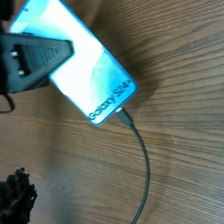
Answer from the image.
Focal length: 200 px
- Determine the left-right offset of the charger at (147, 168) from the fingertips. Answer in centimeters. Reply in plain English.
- Just about 1.6 cm right.
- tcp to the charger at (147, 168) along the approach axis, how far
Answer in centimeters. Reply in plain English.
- It's 16.5 cm.
